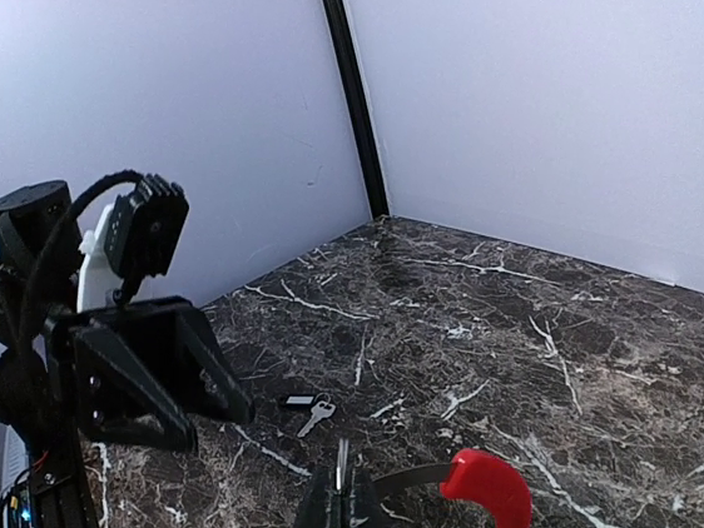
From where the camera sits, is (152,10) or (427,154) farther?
(427,154)

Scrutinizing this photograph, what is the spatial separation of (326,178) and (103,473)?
686mm

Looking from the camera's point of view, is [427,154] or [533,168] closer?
[533,168]

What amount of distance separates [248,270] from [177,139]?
0.937 ft

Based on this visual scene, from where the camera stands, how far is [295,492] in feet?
1.131

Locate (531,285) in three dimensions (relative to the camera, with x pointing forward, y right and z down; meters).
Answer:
(0.560, 0.249, 0.030)

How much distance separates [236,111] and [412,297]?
45.4 cm

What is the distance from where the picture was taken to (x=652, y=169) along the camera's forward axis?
47.2 cm

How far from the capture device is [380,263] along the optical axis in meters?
0.721

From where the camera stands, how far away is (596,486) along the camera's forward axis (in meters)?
0.278

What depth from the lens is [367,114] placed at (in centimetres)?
87.5

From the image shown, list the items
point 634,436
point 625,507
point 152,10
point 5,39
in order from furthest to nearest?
point 152,10
point 5,39
point 634,436
point 625,507

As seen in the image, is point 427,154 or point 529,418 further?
point 427,154

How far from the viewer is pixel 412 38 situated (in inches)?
27.18

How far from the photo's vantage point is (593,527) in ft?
0.812

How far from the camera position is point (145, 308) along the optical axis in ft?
0.766

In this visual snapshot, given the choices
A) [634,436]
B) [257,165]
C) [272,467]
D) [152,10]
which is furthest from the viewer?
[257,165]

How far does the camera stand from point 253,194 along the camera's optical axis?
0.789 metres

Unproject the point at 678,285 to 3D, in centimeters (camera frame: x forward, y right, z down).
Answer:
(49.6, 47.1, 3.0)

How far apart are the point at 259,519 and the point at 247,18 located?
780 millimetres

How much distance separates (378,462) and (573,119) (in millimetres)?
515

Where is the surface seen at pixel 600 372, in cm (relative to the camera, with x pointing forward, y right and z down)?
(38.9, 26.1, 11.2)

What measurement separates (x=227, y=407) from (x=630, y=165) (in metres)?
0.571
